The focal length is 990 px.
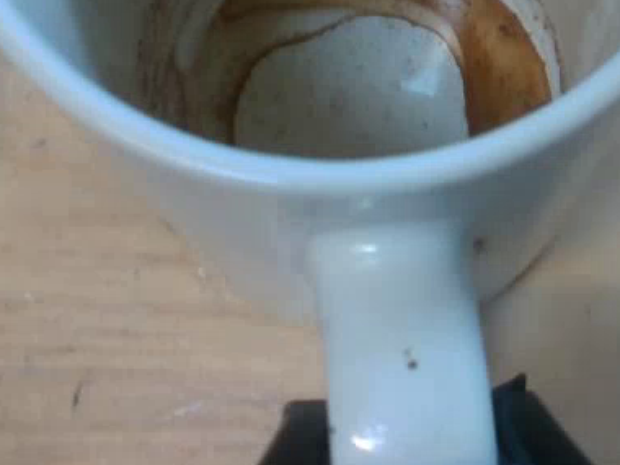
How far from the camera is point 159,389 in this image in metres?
0.192

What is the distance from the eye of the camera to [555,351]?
18.0 centimetres

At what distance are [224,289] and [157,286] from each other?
1.3 cm

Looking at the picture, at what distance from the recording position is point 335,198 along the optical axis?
9.3cm

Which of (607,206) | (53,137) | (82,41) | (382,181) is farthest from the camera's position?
(53,137)

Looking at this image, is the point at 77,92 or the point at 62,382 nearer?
the point at 77,92

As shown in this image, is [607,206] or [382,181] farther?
[607,206]

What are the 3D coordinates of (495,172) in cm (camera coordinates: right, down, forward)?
(1.8, -0.6, 9.5)

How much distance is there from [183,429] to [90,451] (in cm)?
1.8

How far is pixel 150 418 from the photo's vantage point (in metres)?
0.191

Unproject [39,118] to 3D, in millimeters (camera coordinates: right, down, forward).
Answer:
(-54, -23, 209)

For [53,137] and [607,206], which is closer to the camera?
[607,206]

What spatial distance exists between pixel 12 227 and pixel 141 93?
59 mm

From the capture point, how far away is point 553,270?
18.3 centimetres

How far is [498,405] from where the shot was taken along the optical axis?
10.1cm

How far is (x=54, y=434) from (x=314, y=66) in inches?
3.34

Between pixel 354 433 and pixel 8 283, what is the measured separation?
127 mm

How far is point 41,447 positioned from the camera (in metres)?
0.193

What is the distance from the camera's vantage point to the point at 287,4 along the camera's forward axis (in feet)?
0.604

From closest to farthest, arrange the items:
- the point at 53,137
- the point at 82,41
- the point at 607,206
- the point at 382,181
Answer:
the point at 382,181 → the point at 82,41 → the point at 607,206 → the point at 53,137

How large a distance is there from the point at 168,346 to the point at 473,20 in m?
0.084

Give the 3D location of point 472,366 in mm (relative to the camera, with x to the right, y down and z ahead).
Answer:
(16, 13, 95)

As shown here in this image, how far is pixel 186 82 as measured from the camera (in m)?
0.175
